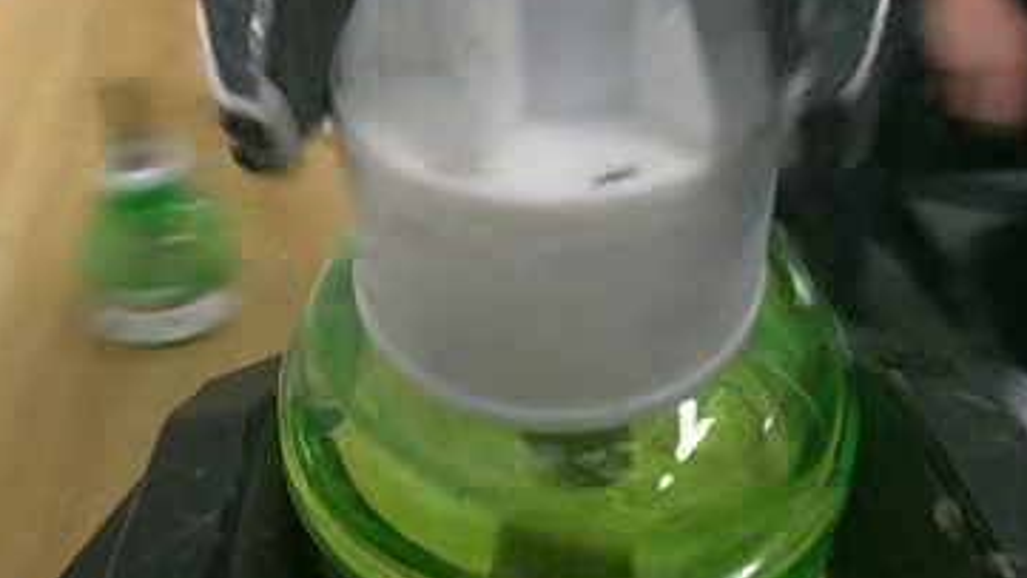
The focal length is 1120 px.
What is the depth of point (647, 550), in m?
0.07
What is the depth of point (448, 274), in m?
0.06
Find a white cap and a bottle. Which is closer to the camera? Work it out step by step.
White cap: at (561, 140), depth ≈ 5.9 cm
Bottle: at (157, 240), depth ≈ 32.0 cm
Comparison: 5.9 < 32.0
Closer to the camera: white cap
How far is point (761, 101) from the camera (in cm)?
6.0
